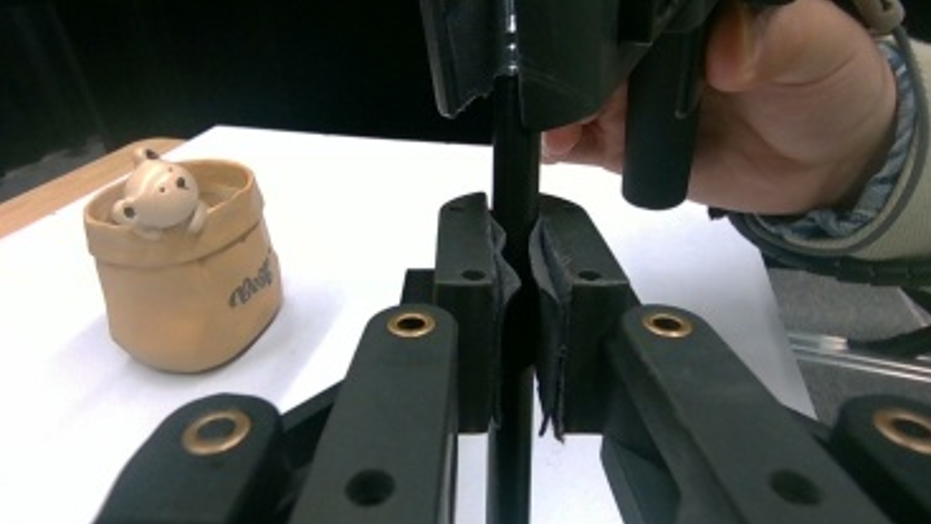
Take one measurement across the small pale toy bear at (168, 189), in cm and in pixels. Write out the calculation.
Actual size ≈ 2.8 cm
Opposite edges: (150, 230), (180, 166)
Size in pixels = √((180 − 150)² + (230 − 166)²) = 71 px
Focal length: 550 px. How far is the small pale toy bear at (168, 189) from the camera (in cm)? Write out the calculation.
Depth = focal length × actual size / size in pixels = 550 × 2.8 / 71 = 21.7 cm
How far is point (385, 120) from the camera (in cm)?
98.2
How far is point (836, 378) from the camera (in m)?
1.228
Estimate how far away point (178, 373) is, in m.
0.267
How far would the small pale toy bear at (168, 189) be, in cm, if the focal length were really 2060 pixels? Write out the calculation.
Depth = focal length × actual size / size in pixels = 2060 × 2.8 / 71 = 81.2 cm
